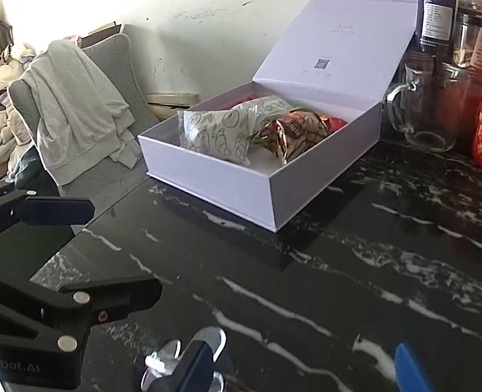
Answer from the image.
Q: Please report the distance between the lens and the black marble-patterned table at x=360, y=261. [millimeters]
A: 253 millimeters
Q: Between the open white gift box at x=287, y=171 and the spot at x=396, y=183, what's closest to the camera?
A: the open white gift box at x=287, y=171
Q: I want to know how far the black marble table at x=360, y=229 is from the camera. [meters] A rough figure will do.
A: 0.28 meters
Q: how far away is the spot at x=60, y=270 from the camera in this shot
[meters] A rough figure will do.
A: 0.32 meters
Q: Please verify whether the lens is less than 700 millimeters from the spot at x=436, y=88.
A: yep
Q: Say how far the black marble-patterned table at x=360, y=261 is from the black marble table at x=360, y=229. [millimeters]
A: 40 millimeters
